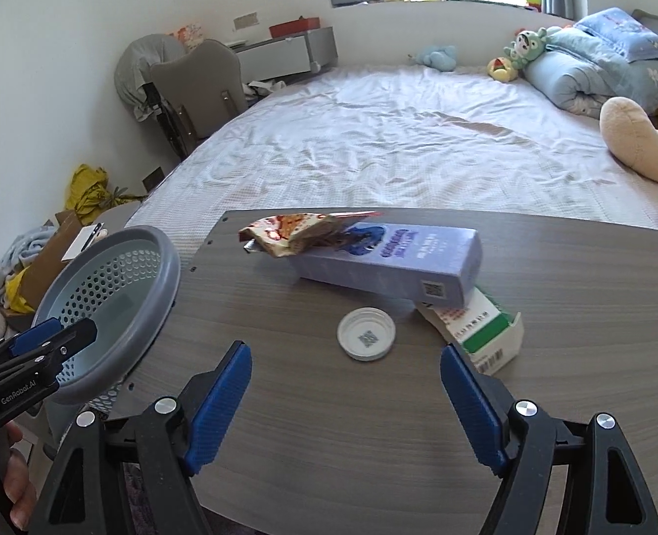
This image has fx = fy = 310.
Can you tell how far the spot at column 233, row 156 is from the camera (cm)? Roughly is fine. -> 77
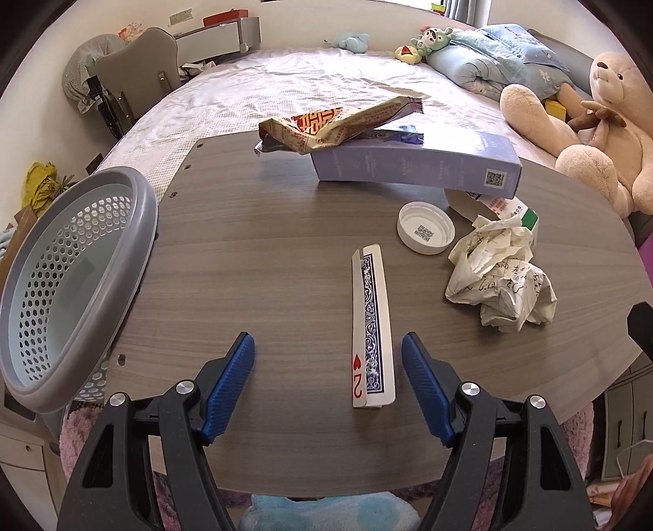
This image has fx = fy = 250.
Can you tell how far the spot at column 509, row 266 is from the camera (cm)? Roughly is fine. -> 12
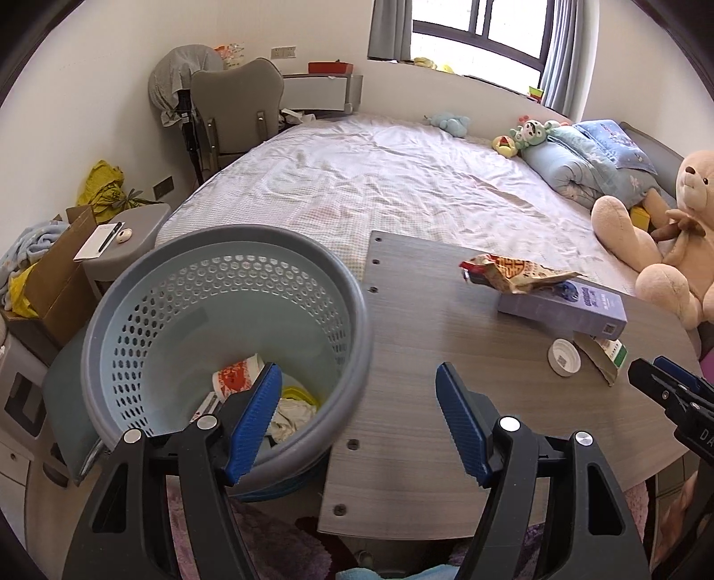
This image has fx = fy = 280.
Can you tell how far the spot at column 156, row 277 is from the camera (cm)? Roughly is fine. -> 24
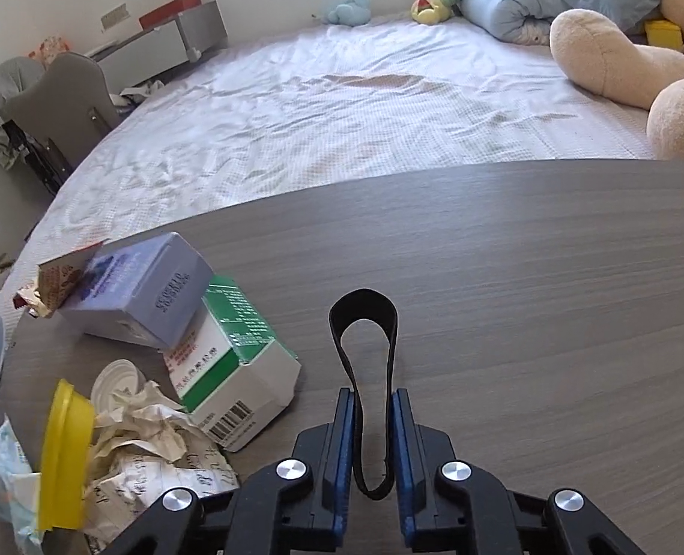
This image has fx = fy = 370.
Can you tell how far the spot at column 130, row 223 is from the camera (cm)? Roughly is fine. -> 51
